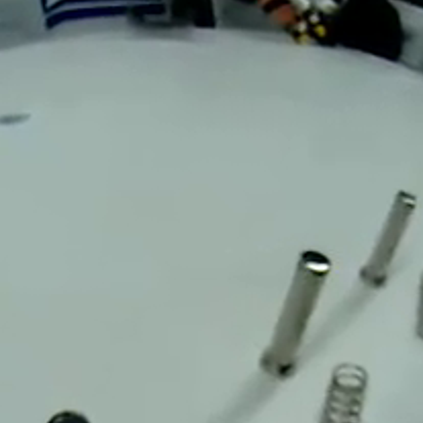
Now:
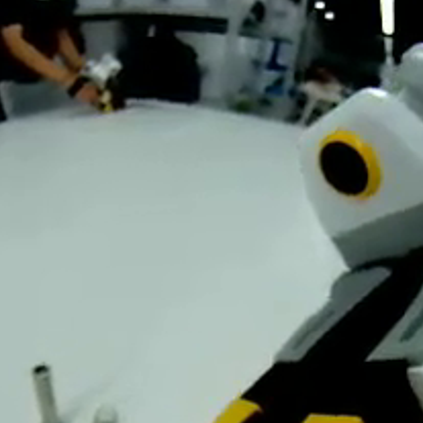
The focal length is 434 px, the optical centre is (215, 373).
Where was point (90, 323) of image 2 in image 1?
[376, 200]
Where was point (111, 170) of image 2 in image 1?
[346, 89]
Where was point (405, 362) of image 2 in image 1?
moved
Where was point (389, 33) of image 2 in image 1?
out of view
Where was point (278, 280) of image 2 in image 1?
out of view
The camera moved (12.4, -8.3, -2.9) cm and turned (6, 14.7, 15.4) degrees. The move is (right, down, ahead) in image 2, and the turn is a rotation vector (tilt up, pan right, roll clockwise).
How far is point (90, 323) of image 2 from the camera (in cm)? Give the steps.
In image 1: (376, 200)
Lens distortion: too large to triangulate
Estimated depth ≈ 38.7 cm
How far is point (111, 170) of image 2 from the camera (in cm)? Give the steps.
In image 1: (346, 89)
Lens distortion: too large to triangulate
Estimated depth ≈ 73.8 cm
